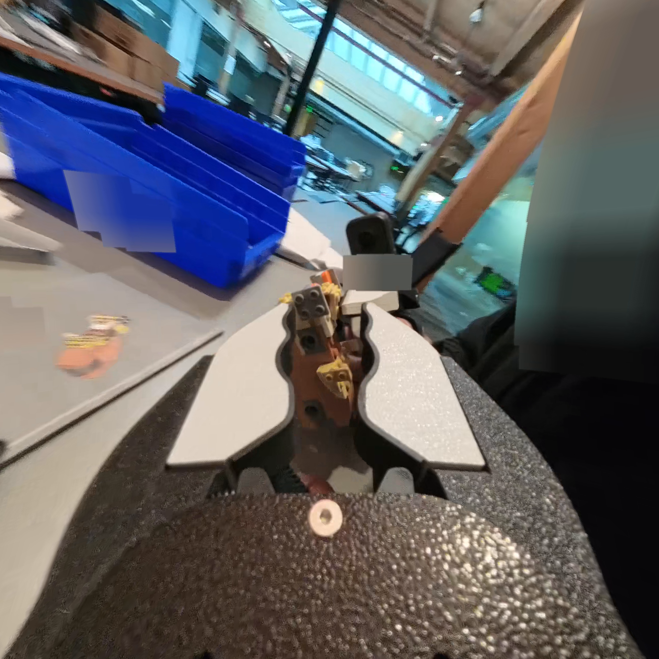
The brown-and-tan lego model at pixel 321,371 has a depth from the camera of 15 cm.
The camera is separated from the grey tabletop at pixel 149,310 by 27 cm.
Of the spot at 432,319 and the spot at 59,224, nearest the camera position is the spot at 59,224.
Of the two, the spot at 285,214 and the spot at 20,49, the farther is the spot at 20,49.
The depth of the spot at 10,442 is 15 cm.
The spot at 307,84 is at a depth of 126 cm.
The spot at 627,454 has a depth from the camera of 19 cm.
Straight-line distance, the grey tabletop at pixel 149,310 to the brown-and-tan lego model at pixel 321,371: 21 cm.
